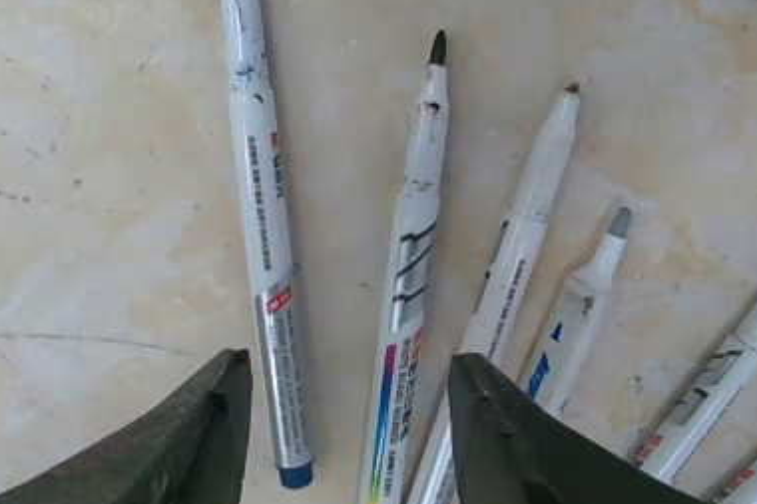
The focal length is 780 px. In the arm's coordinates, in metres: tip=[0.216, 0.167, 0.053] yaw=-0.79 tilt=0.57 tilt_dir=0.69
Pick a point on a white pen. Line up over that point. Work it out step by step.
White pen: at (524, 226)
Spot straight below the gripper: (344, 282)
Offset right in the picture ≈ 0.040 m
Offset up in the picture ≈ 0.016 m
Picture right, in the arm's axes = (cos(yaw), sin(yaw)) = (cos(-0.79), sin(-0.79)) = (0.704, -0.710)
Picture up, in the arm's axes = (-sin(yaw), cos(yaw)) = (0.710, 0.704)
Move = offset right * picture right + offset up * picture up = 0.040 * (0.704, -0.710) + 0.016 * (0.710, 0.704) = (0.040, -0.017) m
Target = tip + move = (0.216, 0.167) + (0.040, -0.017) = (0.256, 0.150) m
Length of the move = sqrt(0.040^2 + (-0.017)^2) = 0.043 m
Lined up before the move (within 0.02 m)? 0.043 >= 0.02, so no
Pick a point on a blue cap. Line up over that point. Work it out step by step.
Blue cap: at (295, 477)
Spot straight below the gripper: (344, 282)
Offset right in the picture ≈ -0.013 m
Offset up in the picture ≈ -0.049 m
Picture right, in the arm's axes = (cos(yaw), sin(yaw)) = (cos(-0.79), sin(-0.79)) = (0.704, -0.710)
Picture up, in the arm's axes = (-sin(yaw), cos(yaw)) = (0.710, 0.704)
Move = offset right * picture right + offset up * picture up = -0.013 * (0.704, -0.710) + (-0.049) * (0.710, 0.704) = (-0.044, -0.025) m
Target = tip + move = (0.216, 0.167) + (-0.044, -0.025) = (0.172, 0.142) m
Length of the move = sqrt((-0.044)^2 + (-0.025)^2) = 0.051 m
Lined up before the move (within 0.02 m)? 0.051 >= 0.02, so no
